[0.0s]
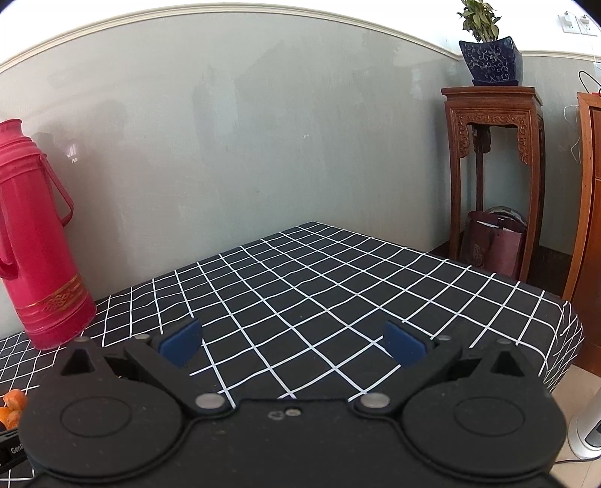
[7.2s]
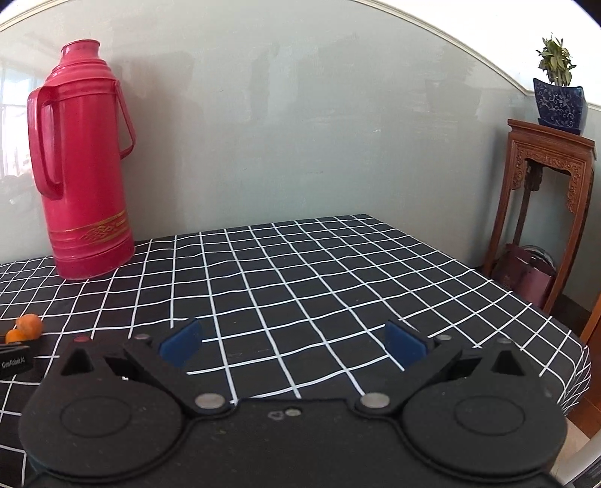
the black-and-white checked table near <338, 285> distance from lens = 33.5 cm
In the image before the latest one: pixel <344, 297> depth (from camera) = 32.5 cm
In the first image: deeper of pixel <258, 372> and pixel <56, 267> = Pixel <56, 267>
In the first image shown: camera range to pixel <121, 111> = 38.8 cm
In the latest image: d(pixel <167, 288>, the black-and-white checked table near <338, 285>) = 20.9 cm
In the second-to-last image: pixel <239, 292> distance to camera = 38.1 cm
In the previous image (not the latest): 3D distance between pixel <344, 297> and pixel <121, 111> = 48.8 cm
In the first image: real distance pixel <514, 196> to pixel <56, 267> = 138.0 cm
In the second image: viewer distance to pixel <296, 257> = 40.6 cm
